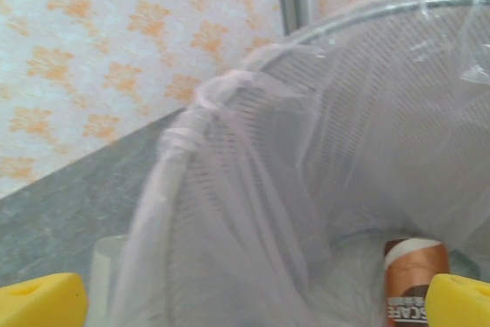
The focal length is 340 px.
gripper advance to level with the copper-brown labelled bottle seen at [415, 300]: 13.2 centimeters
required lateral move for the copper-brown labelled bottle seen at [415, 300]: right
